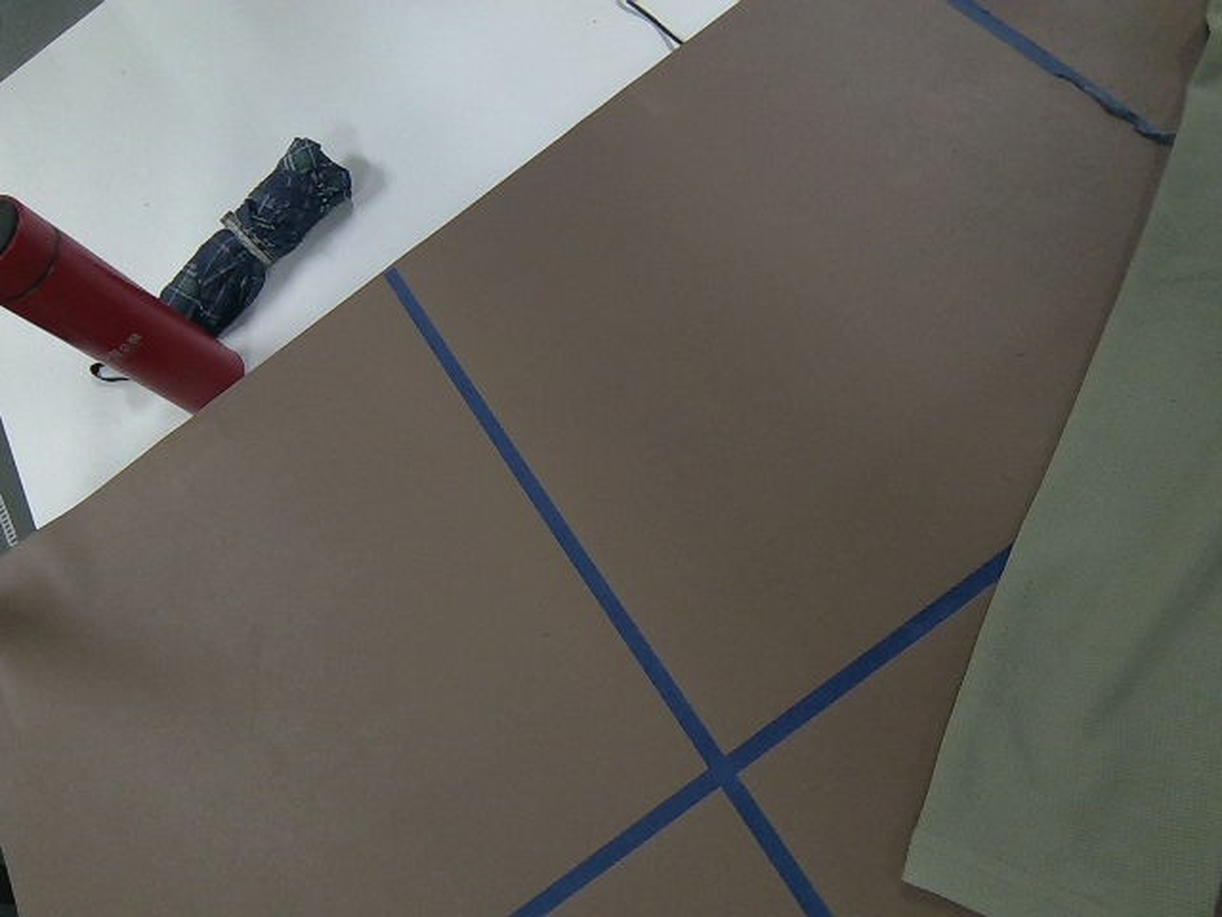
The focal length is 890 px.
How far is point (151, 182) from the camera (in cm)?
88.9
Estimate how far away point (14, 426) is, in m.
0.832
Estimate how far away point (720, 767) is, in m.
0.446
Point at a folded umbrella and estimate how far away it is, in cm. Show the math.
Position in the image: (260, 241)
Edge pixels: (230, 212), (281, 258)
Span in pixels = sqrt((281 - 230)^2 + (258 - 212)^2) = 69 px
Real span: about 6.0 cm
Depth = focal length * real span / span in pixels = 890 * 6.0 / 69 = 77.4 cm
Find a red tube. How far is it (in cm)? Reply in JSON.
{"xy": [107, 308], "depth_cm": 65.7}
